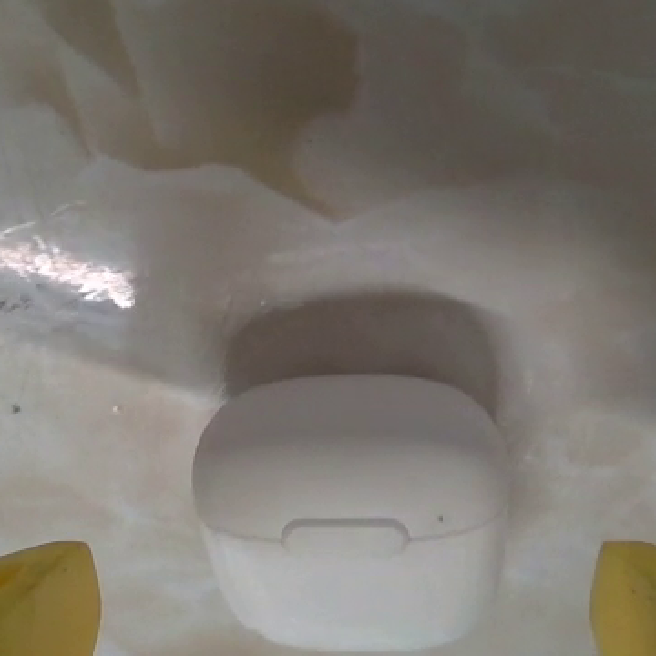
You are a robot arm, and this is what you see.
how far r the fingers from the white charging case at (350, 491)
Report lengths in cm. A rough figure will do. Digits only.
1
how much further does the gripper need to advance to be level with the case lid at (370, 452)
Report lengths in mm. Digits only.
6
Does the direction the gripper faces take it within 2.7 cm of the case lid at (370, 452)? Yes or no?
yes
